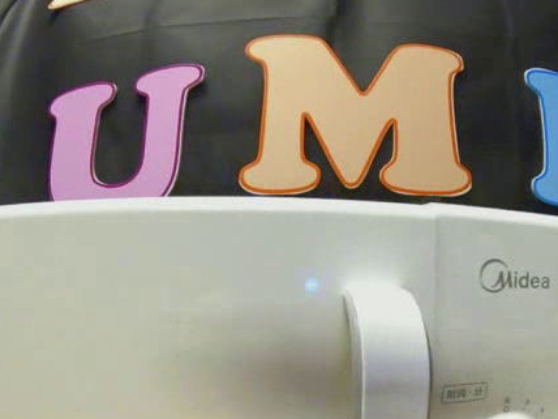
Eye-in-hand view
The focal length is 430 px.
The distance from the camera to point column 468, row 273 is 13 cm.
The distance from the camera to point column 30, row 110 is 71 cm.
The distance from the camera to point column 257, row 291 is 13 cm.
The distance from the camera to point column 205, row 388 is 13 cm.
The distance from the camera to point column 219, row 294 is 13 cm.
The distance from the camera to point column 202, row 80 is 65 cm.
